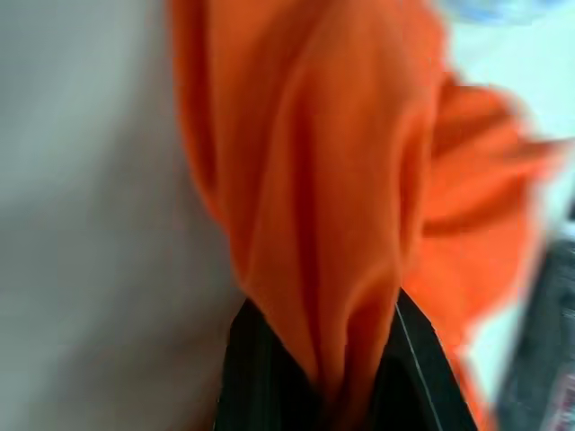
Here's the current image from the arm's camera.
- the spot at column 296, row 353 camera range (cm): 6.1
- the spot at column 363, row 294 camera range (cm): 6.3
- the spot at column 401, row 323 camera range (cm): 6.4
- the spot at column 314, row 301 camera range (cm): 6.2
